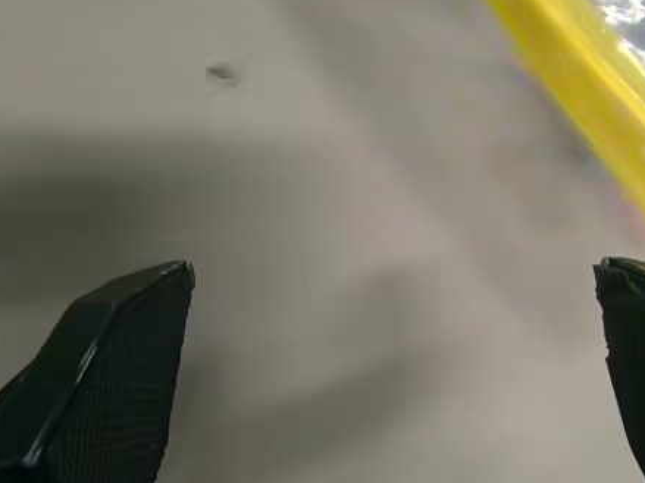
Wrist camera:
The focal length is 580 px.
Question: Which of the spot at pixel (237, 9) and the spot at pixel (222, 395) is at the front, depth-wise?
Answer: The spot at pixel (222, 395) is nearer the lens.

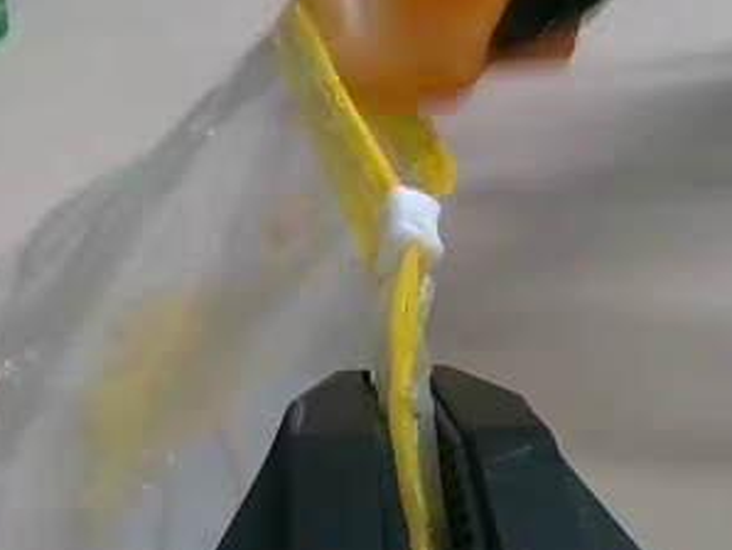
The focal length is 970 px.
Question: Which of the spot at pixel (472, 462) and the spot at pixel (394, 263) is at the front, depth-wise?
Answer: The spot at pixel (472, 462) is nearer the lens.

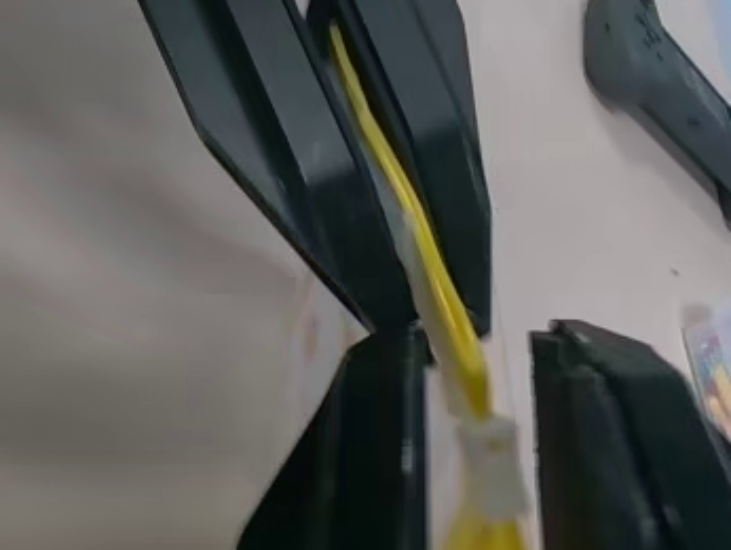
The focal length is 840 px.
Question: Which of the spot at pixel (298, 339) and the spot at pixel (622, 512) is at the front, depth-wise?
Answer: The spot at pixel (622, 512) is nearer the lens.

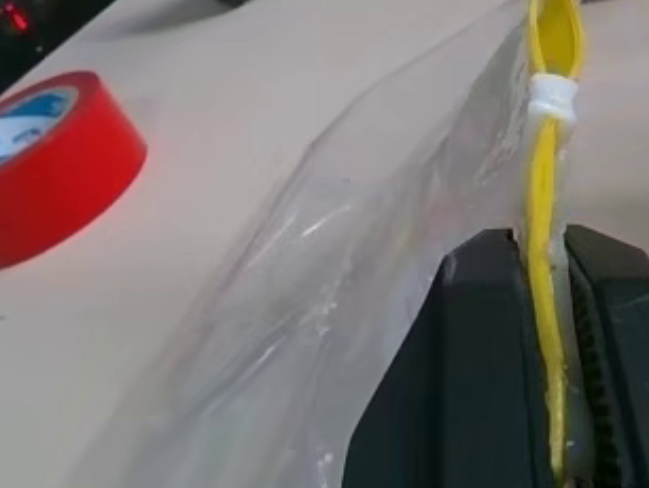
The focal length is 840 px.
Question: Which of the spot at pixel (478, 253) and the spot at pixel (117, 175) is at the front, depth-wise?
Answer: The spot at pixel (478, 253) is nearer the lens.

